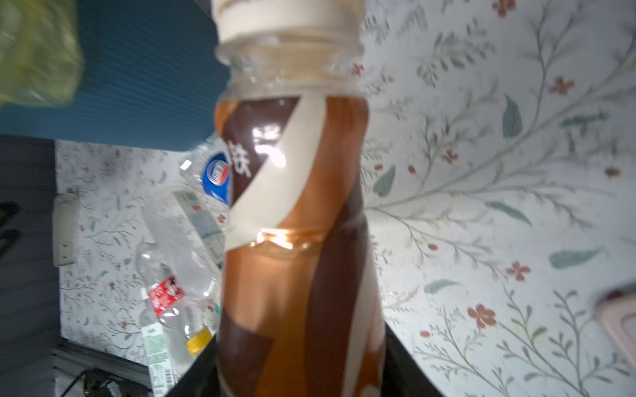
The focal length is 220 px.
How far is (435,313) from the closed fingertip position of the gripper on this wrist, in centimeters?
17.5

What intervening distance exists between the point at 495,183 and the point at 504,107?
0.197ft

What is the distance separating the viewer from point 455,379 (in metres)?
0.201

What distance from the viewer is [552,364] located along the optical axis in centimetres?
17.4

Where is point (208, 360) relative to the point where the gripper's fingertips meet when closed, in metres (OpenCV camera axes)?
(-0.027, -0.005, -0.029)

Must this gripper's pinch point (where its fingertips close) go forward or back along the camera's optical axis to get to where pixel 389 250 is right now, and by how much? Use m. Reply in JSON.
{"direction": "forward", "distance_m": 0.132}

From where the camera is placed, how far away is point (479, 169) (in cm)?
19.5

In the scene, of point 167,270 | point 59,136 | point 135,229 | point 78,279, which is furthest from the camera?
point 78,279

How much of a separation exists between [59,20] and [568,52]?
0.368 meters

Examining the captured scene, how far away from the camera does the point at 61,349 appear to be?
553 millimetres

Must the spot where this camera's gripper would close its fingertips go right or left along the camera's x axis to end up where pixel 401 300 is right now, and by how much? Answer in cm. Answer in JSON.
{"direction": "right", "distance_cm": 9.5}

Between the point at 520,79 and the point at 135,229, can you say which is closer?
the point at 520,79

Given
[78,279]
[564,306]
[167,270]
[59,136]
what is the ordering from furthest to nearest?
[78,279], [167,270], [59,136], [564,306]

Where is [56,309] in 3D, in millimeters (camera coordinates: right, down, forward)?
(-658, 285, 586)

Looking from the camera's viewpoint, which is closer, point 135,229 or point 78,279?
point 135,229

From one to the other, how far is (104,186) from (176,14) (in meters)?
0.401

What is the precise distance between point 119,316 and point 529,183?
65.0 cm

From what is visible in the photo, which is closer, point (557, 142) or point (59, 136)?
point (557, 142)

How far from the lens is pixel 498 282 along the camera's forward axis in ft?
0.617

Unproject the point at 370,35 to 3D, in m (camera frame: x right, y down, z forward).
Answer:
(0.068, -0.157, 0.235)

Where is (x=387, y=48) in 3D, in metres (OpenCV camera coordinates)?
(0.083, -0.140, 0.228)

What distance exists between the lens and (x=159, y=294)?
290 millimetres

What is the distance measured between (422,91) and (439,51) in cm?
3.6

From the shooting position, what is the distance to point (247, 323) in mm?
57

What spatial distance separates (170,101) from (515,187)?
347mm

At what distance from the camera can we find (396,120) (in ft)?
0.736

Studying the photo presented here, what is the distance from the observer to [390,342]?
0.072 metres
